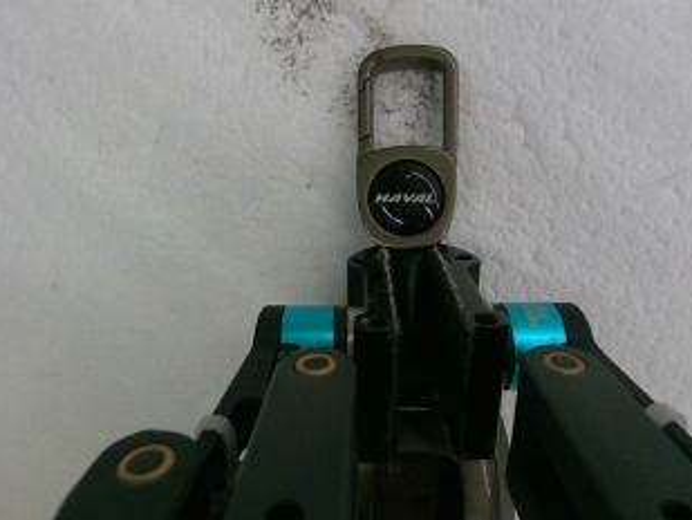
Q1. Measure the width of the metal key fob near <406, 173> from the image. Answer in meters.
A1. 0.021 meters

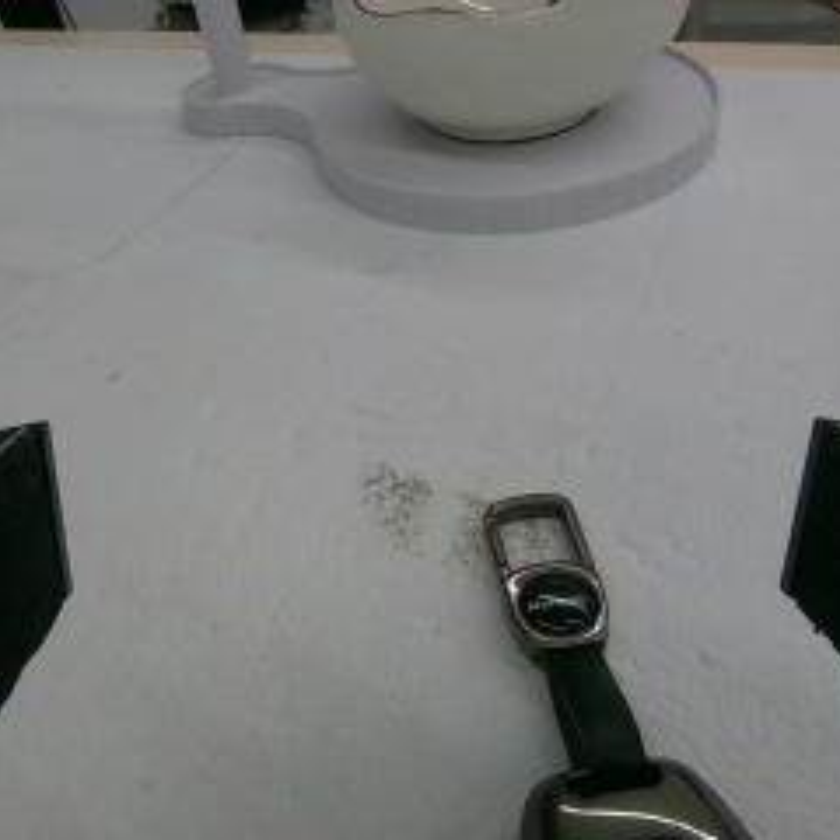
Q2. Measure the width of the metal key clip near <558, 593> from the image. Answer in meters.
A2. 0.019 meters

